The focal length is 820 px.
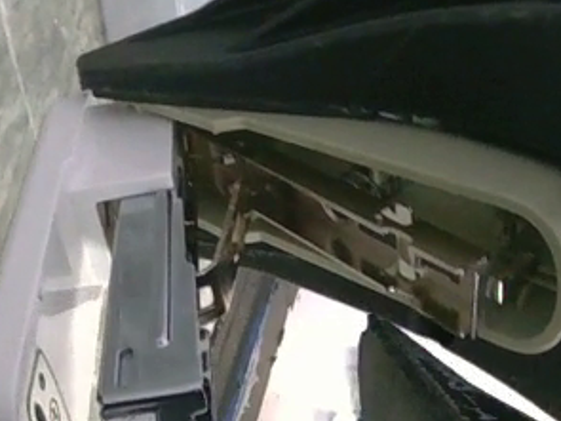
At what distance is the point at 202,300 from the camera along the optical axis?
0.14m

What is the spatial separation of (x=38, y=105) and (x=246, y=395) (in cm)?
28.7

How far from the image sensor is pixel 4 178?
0.799 ft

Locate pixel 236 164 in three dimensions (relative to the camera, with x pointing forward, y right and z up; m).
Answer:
(0.164, -0.009, 0.009)

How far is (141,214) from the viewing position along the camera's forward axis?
142mm

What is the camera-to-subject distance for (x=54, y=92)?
0.867 ft

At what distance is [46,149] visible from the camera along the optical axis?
0.16 meters

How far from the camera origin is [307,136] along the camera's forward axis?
0.481 ft

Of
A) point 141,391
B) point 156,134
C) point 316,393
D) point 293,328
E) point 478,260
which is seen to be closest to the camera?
point 141,391

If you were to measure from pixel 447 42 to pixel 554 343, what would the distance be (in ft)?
0.16

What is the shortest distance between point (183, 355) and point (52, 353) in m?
0.02

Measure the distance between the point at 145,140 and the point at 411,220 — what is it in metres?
0.05

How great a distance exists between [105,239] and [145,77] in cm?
3.8

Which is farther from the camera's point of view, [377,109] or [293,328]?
[293,328]

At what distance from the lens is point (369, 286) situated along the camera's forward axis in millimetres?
157

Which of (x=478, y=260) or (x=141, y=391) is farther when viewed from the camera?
(x=478, y=260)

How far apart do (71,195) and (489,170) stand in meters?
0.07

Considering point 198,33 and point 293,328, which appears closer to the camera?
point 198,33

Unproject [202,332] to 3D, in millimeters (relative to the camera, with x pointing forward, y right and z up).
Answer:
(127, -12, -19)

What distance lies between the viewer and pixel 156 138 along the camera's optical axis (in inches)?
6.27

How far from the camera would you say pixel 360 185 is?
0.15 metres

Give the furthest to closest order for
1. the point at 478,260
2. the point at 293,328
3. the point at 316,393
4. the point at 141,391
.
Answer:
the point at 316,393 > the point at 293,328 > the point at 478,260 > the point at 141,391

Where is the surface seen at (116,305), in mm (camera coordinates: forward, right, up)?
(124, -25, -15)
